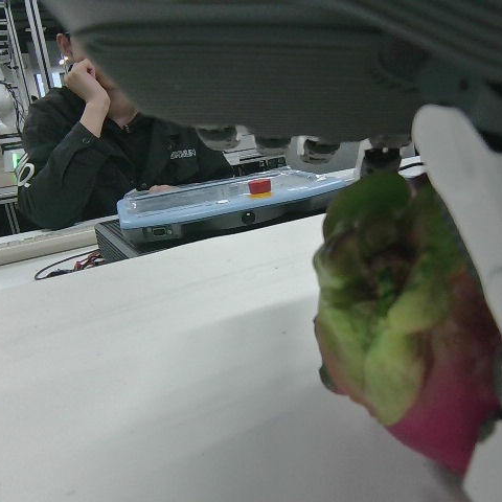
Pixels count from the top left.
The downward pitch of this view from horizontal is 18°.
